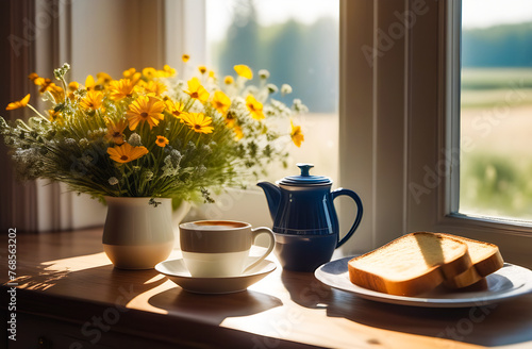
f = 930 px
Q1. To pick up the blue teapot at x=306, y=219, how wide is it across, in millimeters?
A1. 143 mm

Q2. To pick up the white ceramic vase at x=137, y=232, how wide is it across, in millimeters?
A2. 100 mm

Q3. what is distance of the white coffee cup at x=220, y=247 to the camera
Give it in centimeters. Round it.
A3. 116 cm

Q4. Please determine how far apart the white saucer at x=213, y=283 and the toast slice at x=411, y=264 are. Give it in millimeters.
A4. 242 mm

